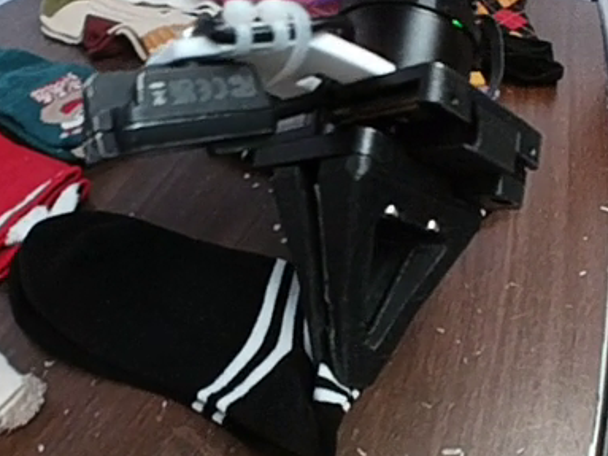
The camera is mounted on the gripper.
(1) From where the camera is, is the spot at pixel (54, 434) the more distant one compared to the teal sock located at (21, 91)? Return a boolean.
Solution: False
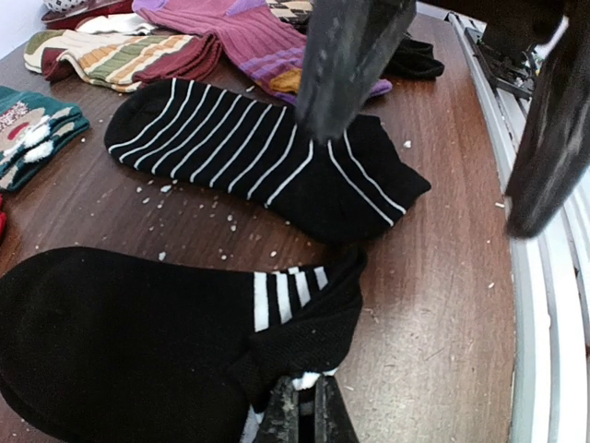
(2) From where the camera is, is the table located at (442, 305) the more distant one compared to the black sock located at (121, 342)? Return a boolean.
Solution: True
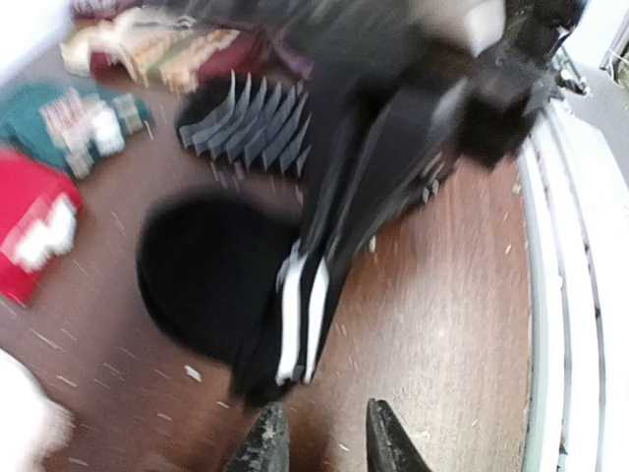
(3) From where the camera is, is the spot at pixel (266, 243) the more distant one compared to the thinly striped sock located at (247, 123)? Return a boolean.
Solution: False
